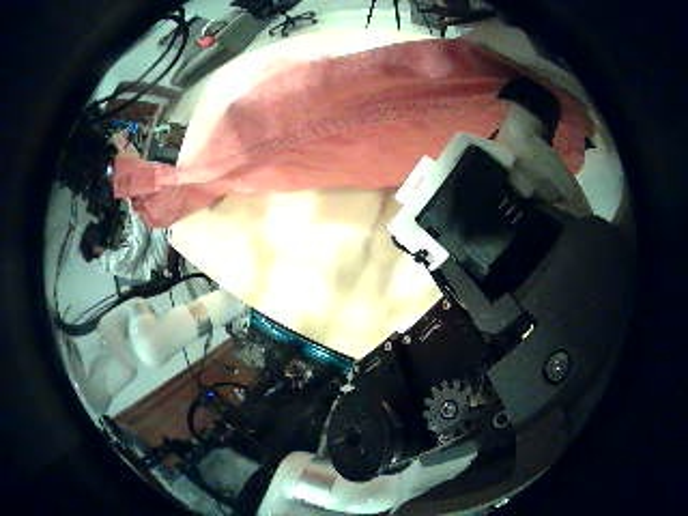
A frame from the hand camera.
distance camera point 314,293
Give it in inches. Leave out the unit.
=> 11.6
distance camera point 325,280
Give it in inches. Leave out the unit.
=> 11.2
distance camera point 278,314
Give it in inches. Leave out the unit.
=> 13.1
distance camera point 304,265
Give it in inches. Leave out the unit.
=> 11.5
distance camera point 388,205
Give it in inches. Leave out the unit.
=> 9.1
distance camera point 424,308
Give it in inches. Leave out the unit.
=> 9.4
